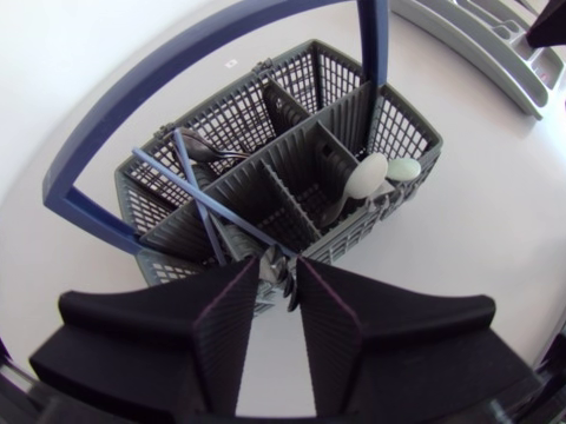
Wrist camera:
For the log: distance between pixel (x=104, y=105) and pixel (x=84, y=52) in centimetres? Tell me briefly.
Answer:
Looks like 54.5 cm.
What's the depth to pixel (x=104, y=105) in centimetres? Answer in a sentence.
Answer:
It's 8.3 cm away.
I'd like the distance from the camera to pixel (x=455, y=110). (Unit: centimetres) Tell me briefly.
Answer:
28.6 cm.
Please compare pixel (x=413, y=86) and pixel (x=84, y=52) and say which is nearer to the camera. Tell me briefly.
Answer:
Pixel (x=413, y=86), by the look of it.
